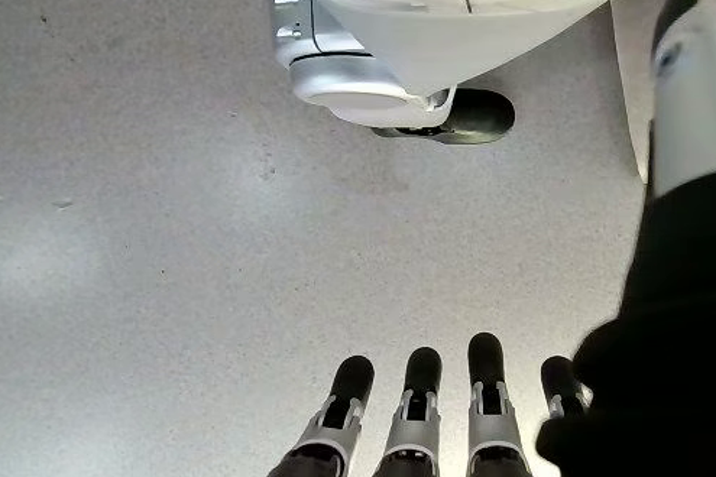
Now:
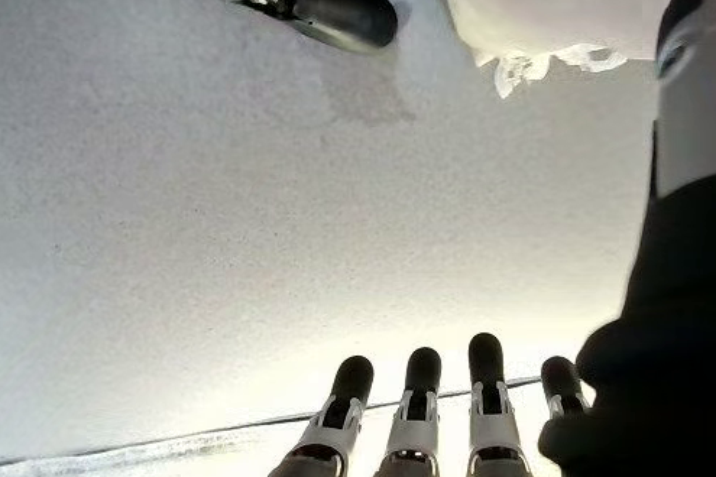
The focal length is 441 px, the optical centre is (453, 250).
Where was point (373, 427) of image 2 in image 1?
out of view
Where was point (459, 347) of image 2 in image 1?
hidden
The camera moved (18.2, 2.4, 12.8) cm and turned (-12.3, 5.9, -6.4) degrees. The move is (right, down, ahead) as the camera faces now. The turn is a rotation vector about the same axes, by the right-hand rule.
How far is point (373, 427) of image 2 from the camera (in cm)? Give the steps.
Same point in image 1: out of view, so can't triangulate
Depth by eye ≈ 70.8 cm
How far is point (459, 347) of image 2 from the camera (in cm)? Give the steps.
Same point in image 1: hidden, so can't triangulate
Depth by eye ≈ 66.5 cm
